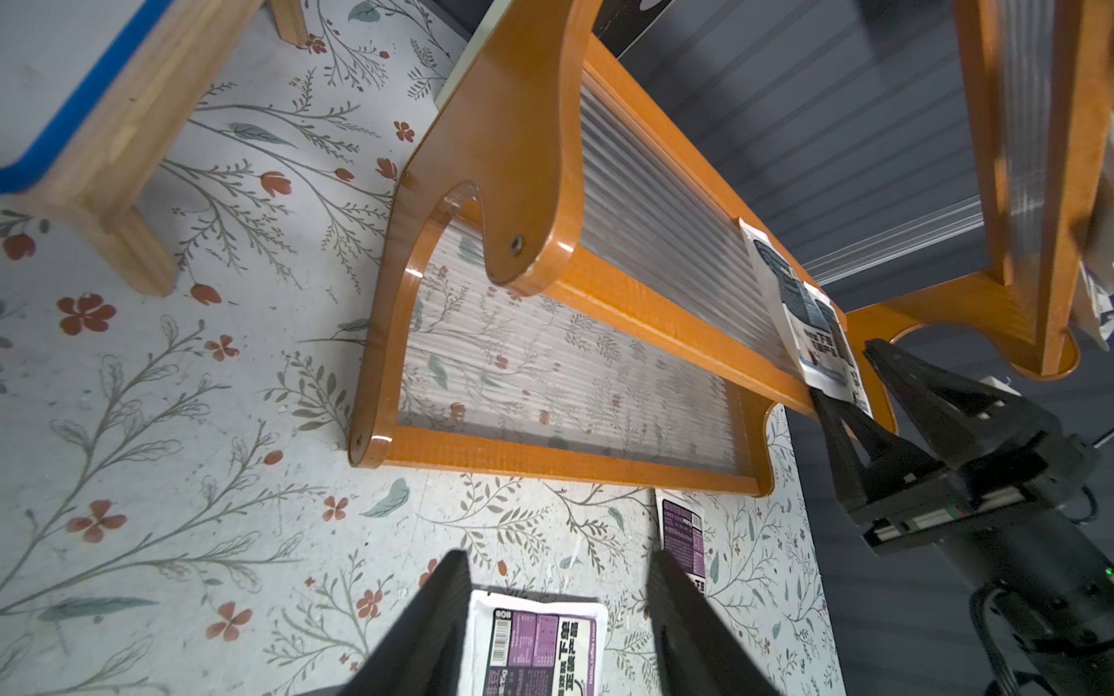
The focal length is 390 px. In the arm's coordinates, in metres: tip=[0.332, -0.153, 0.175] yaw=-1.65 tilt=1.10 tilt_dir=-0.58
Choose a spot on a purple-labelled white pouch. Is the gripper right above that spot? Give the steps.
Purple-labelled white pouch: pixel (542, 645)
Spot straight below the gripper: (342, 554)
Offset right in the picture ~ 0.133 m
Offset up in the picture ~ -0.054 m
Picture right, in the arm's axes = (cos(yaw), sin(yaw)) = (cos(-1.65), sin(-1.65)) = (-0.079, -0.997)
Picture up, in the arm's axes = (-sin(yaw), cos(yaw)) = (0.997, -0.079)
Move = offset right * picture right + offset up * picture up = 0.133 * (-0.079, -0.997) + (-0.054) * (0.997, -0.079) = (-0.064, -0.128) m
New position = tip + move = (0.332, -0.153) + (-0.064, -0.128) = (0.268, -0.281) m
Length of the move = sqrt((-0.064)**2 + (-0.128)**2) = 0.143 m
Lined up (within 0.02 m)? 0.143 >= 0.02, so no
